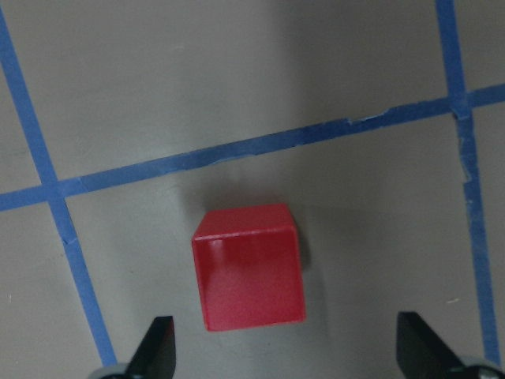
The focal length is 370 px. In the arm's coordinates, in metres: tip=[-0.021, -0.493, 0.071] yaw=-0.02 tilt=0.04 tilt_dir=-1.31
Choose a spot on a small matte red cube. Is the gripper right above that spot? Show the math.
Small matte red cube: pixel (246, 253)
Going straight down, the gripper lands at: (280, 308)
Gap right in the image ≈ -0.016 m
Gap up in the image ≈ 0.028 m
Image right, in the arm's axes = (cos(yaw), sin(yaw)) = (cos(-0.02), sin(-0.02)) = (1.000, -0.020)
Image up, in the arm's axes = (-sin(yaw), cos(yaw)) = (0.020, 1.000)
Move = gap right * image right + gap up * image up = -0.016 * (1.000, -0.020) + 0.028 * (0.020, 1.000) = (-0.015, 0.028) m
Goal = tip + move = (-0.021, -0.493) + (-0.015, 0.028) = (-0.036, -0.465) m
Distance to move = sqrt((-0.015)^2 + 0.028^2) = 0.032 m
Lined up (within 0.02 m)? 0.032 >= 0.02, so no
